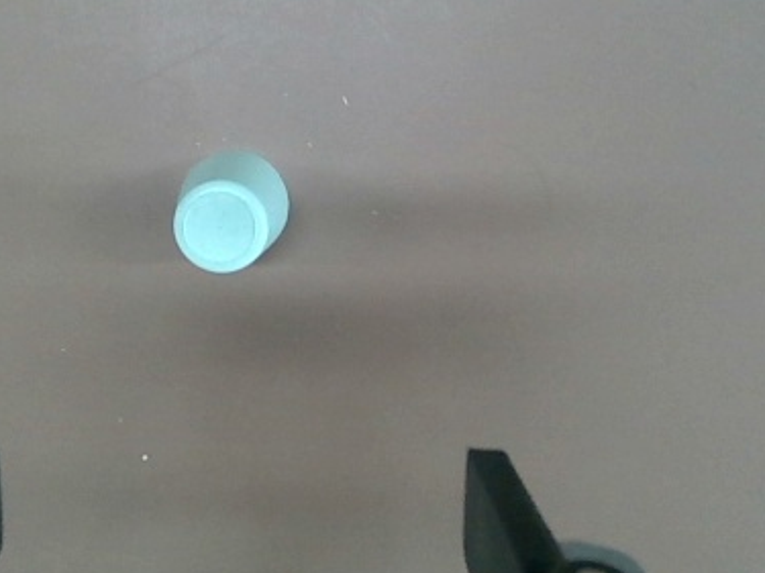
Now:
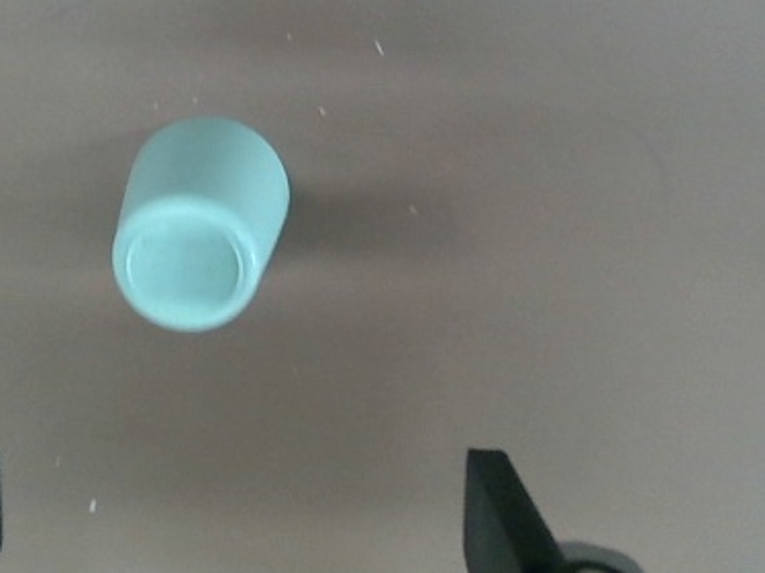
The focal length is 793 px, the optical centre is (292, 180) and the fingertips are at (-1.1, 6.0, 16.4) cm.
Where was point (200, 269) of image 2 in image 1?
[230, 230]
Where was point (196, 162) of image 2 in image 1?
[228, 169]
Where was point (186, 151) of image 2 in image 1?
[221, 166]
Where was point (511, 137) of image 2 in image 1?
[438, 160]
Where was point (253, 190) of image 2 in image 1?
[267, 189]
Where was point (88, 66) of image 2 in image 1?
[154, 117]
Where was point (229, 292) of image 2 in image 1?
[247, 248]
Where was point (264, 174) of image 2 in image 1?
[273, 183]
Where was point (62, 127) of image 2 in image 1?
[136, 160]
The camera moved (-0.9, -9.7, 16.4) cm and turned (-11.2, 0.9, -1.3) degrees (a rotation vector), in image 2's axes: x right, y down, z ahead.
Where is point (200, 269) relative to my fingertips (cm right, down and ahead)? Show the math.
In image 1: (230, 230)
Lens distortion: small
Corrected for the turn = (230, 230) rotated by (11.2, -0.9, 1.3) degrees = (218, 73)
Shift in y = 73 - 269 = -196 px
Pixels from centre = 73 - 180 = -107 px
Depth = (focal length × move down - pixels from centre × move ahead) / shift = (793 × (-9.7) - (-107) × 16.4) / (-196) = (-7692.1 - (-1754.8)) / (-196) = -5937.3 / (-196) = 30.3 cm
Right of the camera = (x - centre x) × depth / focal length = (200 - 292) × 30.3 / 793 = -3.5 cm
Down from the camera = (y - centre y) × depth / focal length = (269 - 180) × 30.3 / 793 = 3.4 cm
From the fingertips = (right, down, depth) - fingertips = (-3.5, 3.4, 30.3) - (-1.1, 6.0, 16.4) = (-2.4, -2.6, 13.9) cm
If I closed now, would that point be between the fingertips? no
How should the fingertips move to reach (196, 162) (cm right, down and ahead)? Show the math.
In image 1: (228, 169)
Lens distortion: small
Corrected for the turn = (228, 169) rotated by (11.2, -0.9, 1.3) degrees = (216, 10)
Shift in y = 10 - 162 = -152 px
Pixels from centre = 10 - 180 = -170 px
Depth = (focal length × move down - pixels from centre × move ahead) / shift = (793 × (-9.7) - (-170) × 16.4) / (-152) = (-7692.1 - (-2788)) / (-152) = -4904.1 / (-152) = 32.3 cm
Right of the camera = (x - centre x) × depth / focal length = (196 - 292) × 32.3 / 793 = -3.9 cm
Down from the camera = (y - centre y) × depth / focal length = (162 - 180) × 32.3 / 793 = -0.7 cm
From the fingertips = (right, down, depth) - fingertips = (-3.9, -0.7, 32.3) - (-1.1, 6.0, 16.4) = (-2.8, -6.7, 15.9) cm
If I closed now, would that point be between the fingertips? no
